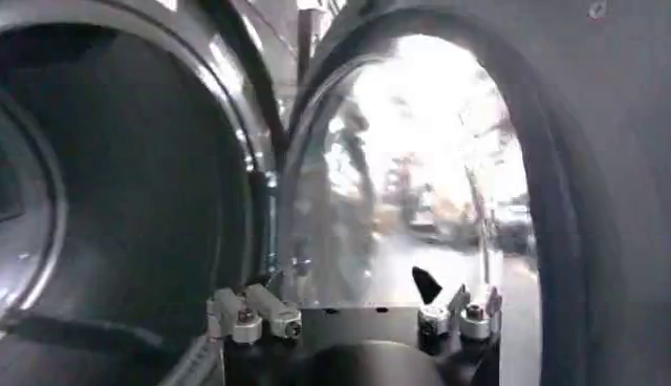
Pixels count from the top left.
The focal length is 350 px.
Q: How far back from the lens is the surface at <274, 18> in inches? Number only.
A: 22
